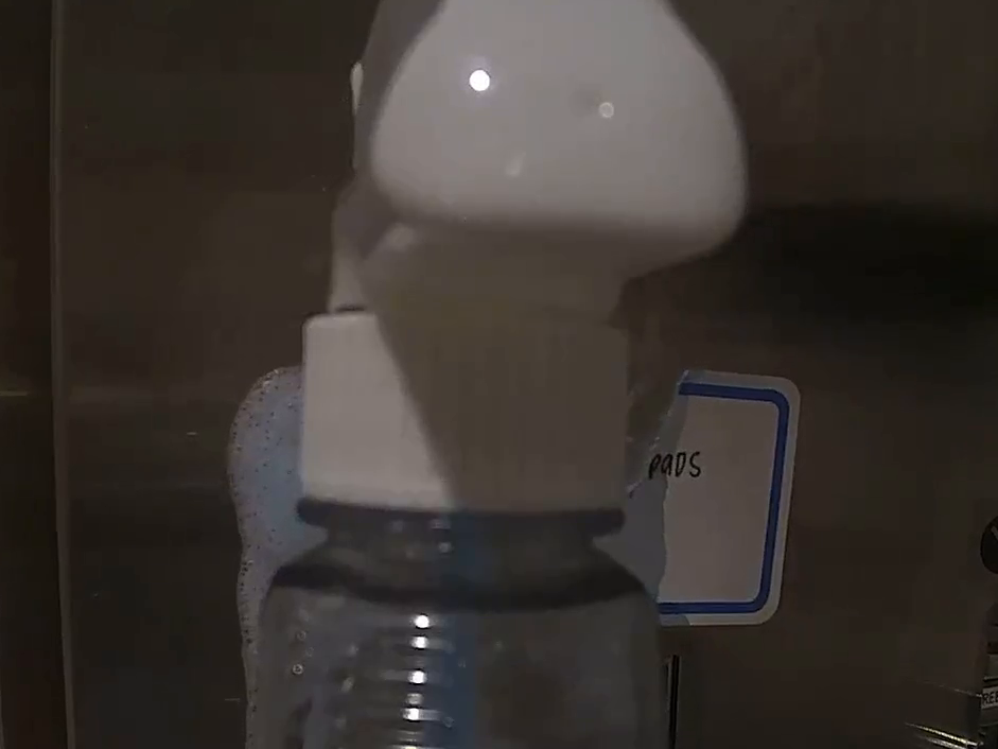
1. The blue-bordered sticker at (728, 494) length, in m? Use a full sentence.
The length of the blue-bordered sticker at (728, 494) is about 0.059 metres.
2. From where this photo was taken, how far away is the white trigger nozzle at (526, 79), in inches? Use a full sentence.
Looking through the camera, the white trigger nozzle at (526, 79) is about 3.2 inches away.
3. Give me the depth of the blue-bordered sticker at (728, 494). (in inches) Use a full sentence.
The blue-bordered sticker at (728, 494) lies at roughly 9.4 inches from the camera.
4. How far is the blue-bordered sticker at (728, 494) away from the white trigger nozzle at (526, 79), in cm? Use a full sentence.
The actual distance between the blue-bordered sticker at (728, 494) and the white trigger nozzle at (526, 79) is close to 17.1 centimetres.
